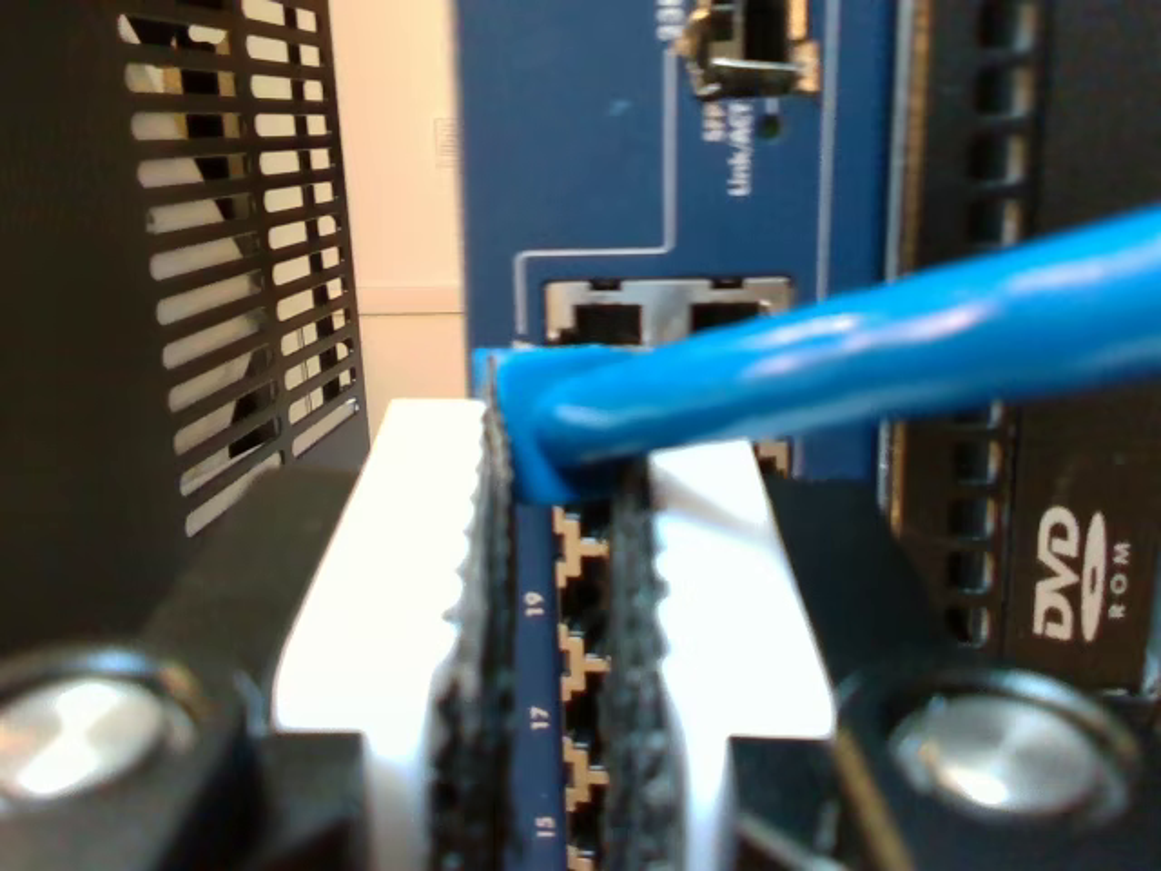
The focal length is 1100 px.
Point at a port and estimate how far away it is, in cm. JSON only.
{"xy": [744, 46], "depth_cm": 11.5}
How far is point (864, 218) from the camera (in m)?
0.12
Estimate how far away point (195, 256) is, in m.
0.39
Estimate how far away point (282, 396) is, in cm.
46.1
